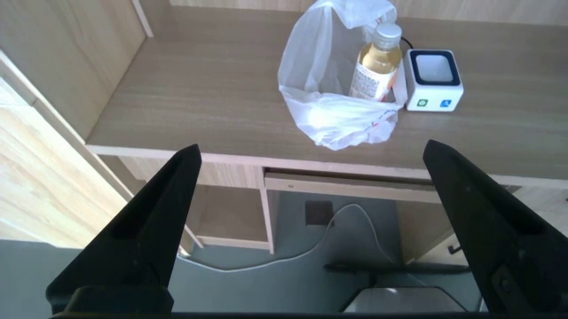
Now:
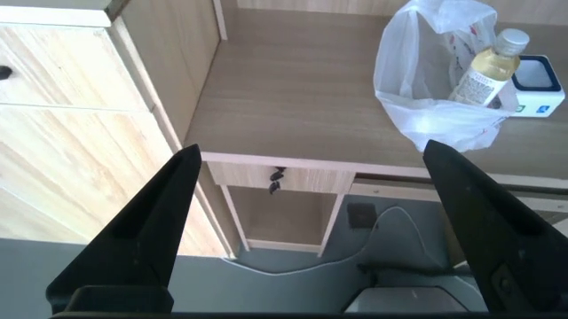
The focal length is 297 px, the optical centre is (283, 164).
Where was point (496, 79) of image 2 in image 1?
[378, 72]
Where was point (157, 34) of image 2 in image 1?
[31, 28]
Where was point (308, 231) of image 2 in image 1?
[256, 228]
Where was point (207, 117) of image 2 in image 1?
[116, 112]
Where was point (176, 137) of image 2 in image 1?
[74, 132]
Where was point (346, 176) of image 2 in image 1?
[254, 171]
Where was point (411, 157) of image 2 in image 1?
[311, 150]
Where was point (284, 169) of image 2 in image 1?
hidden
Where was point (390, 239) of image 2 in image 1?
[345, 236]
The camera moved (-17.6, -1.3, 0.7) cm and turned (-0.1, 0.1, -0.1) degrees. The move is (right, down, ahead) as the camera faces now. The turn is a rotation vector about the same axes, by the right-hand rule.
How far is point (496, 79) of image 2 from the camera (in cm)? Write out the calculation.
Same point in image 1: (378, 72)
Lens distortion: small
Corrected for the turn = (378, 72) rotated by (0.1, -0.1, 0.1) degrees = (378, 72)
Shift in x = 378 - 496 = -118 px
Pixels from centre = 378 - 283 = 95 px
Depth = (focal length * move right - pixels from centre * move ahead) / shift = (297 * (-17.6) - 95 * 0.7) / (-118) = (-5227.2 - 66.5) / (-118) = -5293.7 / (-118) = 44.9 cm
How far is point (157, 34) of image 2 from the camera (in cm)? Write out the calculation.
Same point in image 1: (31, 28)
Lens distortion: small
Corrected for the turn = (31, 28) rotated by (0.1, -0.1, 0.1) degrees = (30, 27)
Shift in x = 30 - 157 = -127 px
Pixels from centre = 30 - 283 = -253 px
Depth = (focal length * move right - pixels from centre * move ahead) / shift = (297 * (-17.6) - (-253) * 0.7) / (-127) = (-5227.2 - (-177.1)) / (-127) = -5050.1 / (-127) = 39.8 cm
